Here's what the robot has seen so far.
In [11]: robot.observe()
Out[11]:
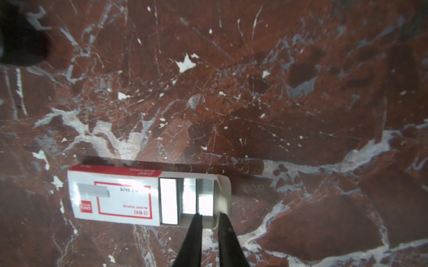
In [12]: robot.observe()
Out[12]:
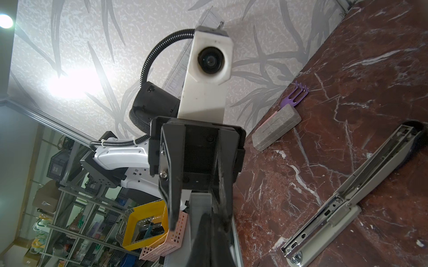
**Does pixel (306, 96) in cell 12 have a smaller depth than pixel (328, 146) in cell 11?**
Nope

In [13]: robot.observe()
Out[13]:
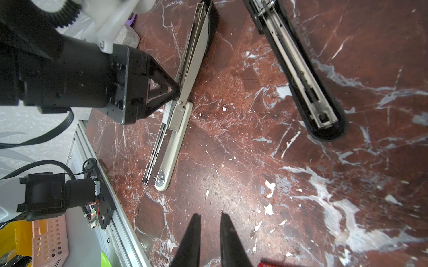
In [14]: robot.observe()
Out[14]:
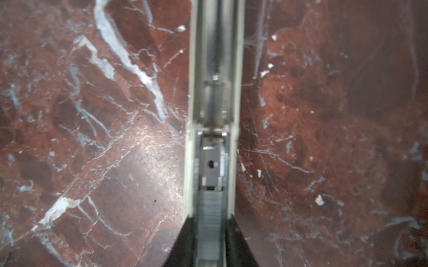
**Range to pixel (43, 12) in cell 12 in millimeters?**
540

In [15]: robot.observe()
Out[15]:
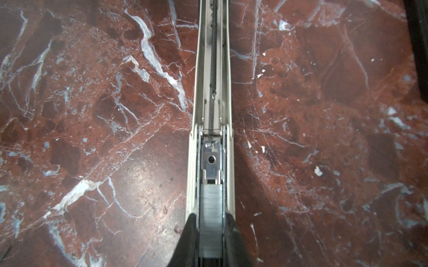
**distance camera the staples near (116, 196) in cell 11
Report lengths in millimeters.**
113

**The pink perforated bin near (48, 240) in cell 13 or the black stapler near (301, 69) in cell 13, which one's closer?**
black stapler

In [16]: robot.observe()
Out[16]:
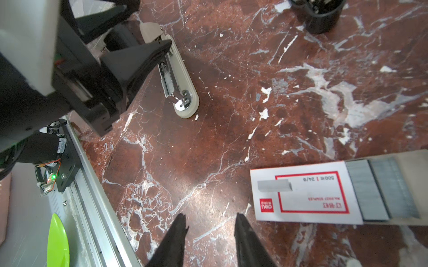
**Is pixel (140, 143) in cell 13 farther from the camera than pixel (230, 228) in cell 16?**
Yep

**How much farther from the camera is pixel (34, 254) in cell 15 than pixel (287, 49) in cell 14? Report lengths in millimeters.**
30

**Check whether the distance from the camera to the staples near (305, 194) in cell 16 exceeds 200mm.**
Nope

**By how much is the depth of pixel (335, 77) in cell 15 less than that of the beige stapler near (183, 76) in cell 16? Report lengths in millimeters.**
86

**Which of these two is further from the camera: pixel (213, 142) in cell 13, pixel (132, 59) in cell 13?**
pixel (213, 142) in cell 13

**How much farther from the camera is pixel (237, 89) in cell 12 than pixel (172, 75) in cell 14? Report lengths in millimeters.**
566

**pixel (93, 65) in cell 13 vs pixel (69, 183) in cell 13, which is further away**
pixel (69, 183) in cell 13

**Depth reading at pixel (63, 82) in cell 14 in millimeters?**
110

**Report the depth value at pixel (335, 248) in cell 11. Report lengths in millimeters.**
119

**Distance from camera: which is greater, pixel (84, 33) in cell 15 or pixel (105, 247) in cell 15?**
pixel (84, 33) in cell 15

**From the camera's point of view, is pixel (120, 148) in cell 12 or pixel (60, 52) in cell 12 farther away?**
pixel (60, 52) in cell 12

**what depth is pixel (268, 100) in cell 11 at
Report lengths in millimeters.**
100

